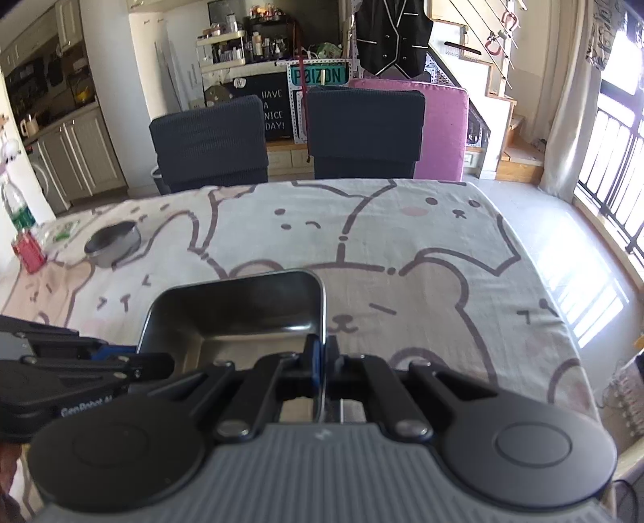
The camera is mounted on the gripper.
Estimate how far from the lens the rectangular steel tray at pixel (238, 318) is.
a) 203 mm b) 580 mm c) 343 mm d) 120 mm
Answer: a) 203 mm
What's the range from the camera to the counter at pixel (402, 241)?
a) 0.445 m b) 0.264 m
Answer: a) 0.445 m
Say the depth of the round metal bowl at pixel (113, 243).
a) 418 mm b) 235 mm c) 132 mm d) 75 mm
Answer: a) 418 mm
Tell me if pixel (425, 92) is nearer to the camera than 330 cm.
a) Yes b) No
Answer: a) Yes
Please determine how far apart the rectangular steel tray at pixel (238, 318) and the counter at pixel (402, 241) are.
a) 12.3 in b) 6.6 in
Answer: a) 12.3 in
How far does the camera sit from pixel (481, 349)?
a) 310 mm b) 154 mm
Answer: a) 310 mm
